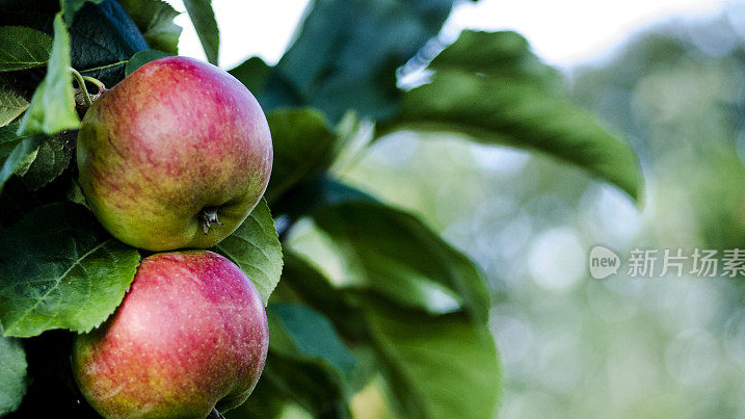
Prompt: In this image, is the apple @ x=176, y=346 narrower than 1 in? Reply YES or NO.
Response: NO

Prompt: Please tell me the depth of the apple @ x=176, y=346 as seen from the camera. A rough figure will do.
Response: around 39 cm

